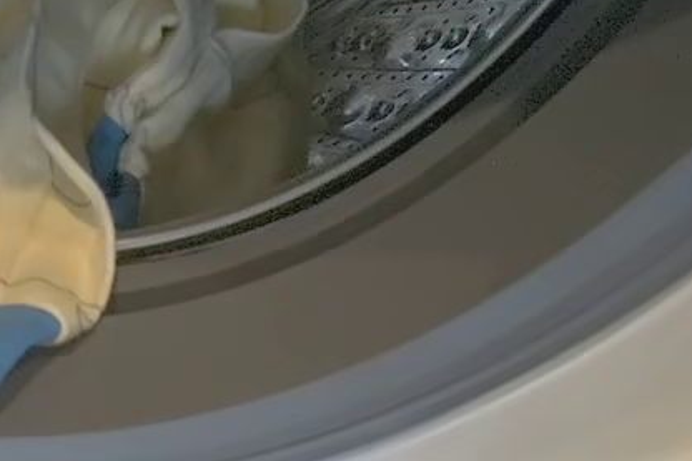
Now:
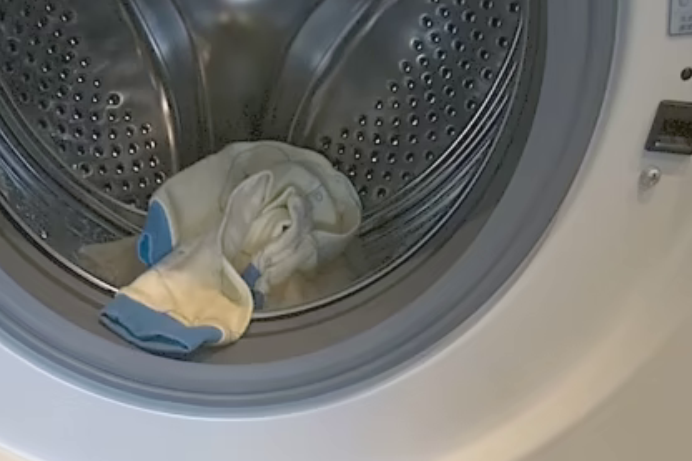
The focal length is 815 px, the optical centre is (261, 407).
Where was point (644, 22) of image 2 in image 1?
out of view
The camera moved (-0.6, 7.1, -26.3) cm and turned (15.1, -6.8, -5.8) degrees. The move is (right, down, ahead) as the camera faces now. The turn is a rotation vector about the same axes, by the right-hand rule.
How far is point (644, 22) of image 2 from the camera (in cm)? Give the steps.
Match in image 1: out of view, so can't triangulate
Estimated depth ≈ 32.7 cm
